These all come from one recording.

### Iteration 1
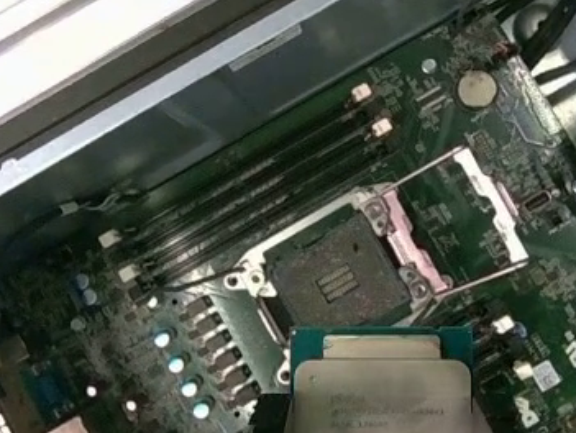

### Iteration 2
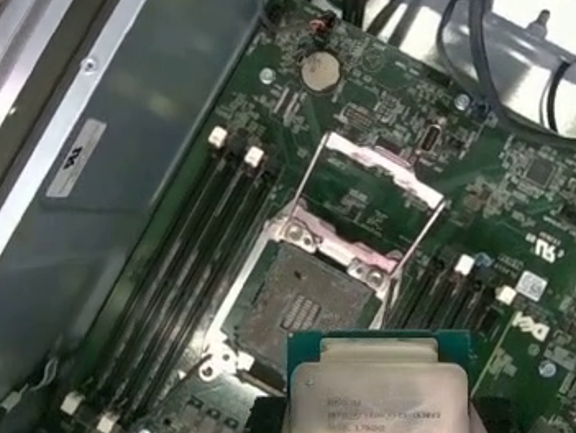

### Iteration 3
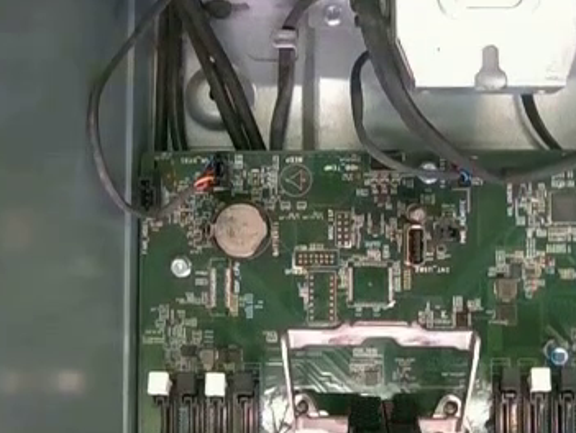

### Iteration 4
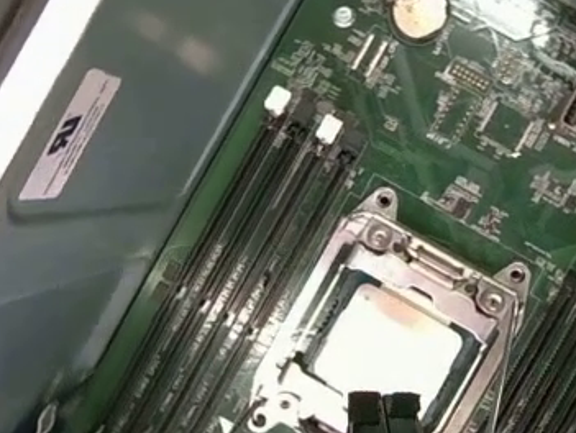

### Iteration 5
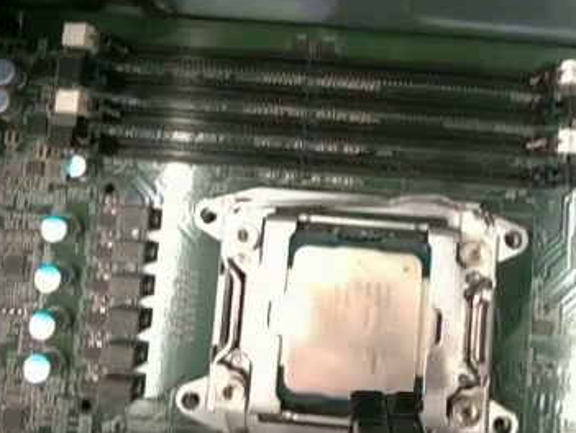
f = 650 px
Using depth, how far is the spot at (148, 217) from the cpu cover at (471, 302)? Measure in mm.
100 mm
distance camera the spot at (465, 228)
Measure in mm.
195 mm
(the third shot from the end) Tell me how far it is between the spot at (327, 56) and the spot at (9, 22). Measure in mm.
132 mm
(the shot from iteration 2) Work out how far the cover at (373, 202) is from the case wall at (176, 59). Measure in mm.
125 mm
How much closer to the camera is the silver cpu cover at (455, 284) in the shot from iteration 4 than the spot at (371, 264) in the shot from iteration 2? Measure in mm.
87 mm
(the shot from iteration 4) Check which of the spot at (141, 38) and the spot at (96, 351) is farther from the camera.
The spot at (96, 351)
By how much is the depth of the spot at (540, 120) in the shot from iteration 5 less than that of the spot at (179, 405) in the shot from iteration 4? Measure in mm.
59 mm
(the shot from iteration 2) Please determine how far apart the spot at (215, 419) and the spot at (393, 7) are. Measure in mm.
232 mm
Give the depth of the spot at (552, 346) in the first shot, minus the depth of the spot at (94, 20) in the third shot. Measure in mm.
112 mm
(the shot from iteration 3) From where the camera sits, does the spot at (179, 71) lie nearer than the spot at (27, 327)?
No
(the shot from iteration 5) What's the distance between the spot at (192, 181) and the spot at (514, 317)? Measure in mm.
107 mm
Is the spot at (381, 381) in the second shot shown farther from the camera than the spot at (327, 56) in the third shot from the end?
No
